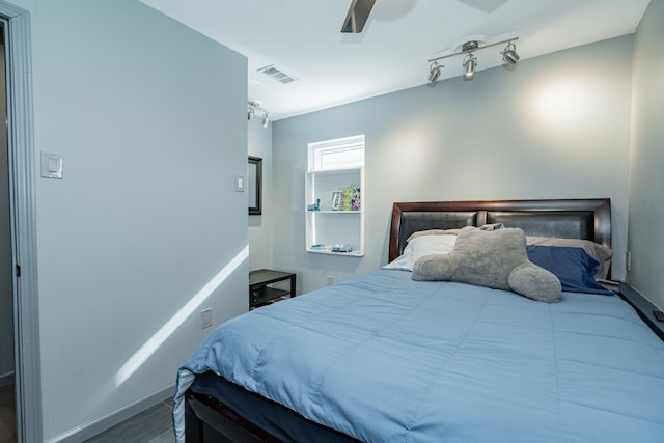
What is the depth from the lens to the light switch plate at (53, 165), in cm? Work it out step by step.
Edges: (51, 152), (51, 179)
Physical size parallel to the image plane ≈ 12.9 cm
Size in the image = 179 - 152 = 27 px
Focal length ≈ 310 px
Distance from the camera = focal length · physical size / size in the image = 310 · 12.9 / 27 = 148.1 cm
